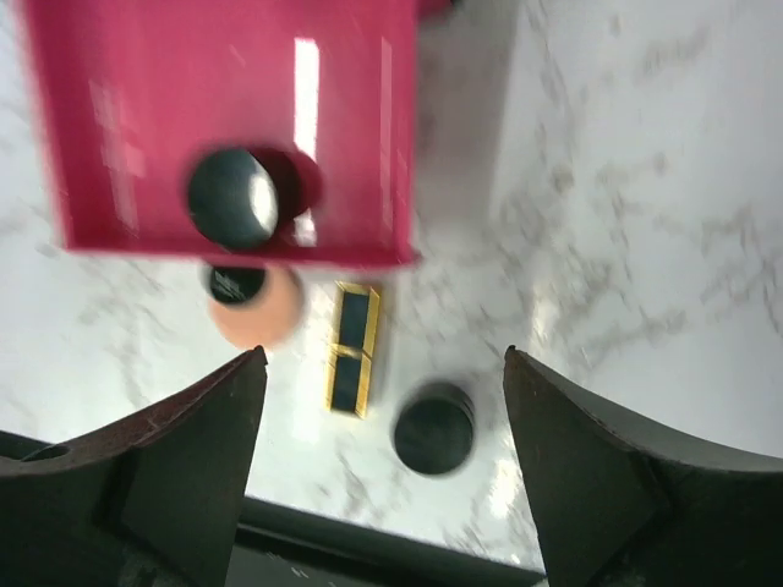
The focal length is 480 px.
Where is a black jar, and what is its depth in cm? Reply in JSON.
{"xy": [431, 428], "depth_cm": 25.4}
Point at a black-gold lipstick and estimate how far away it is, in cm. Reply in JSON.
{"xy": [352, 349], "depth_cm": 26.9}
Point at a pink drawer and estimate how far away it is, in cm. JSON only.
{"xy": [148, 110], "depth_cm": 23.4}
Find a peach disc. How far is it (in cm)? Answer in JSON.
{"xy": [275, 321], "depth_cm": 28.8}
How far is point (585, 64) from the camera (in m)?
0.251
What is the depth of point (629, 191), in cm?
25.3
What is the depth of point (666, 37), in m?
0.243
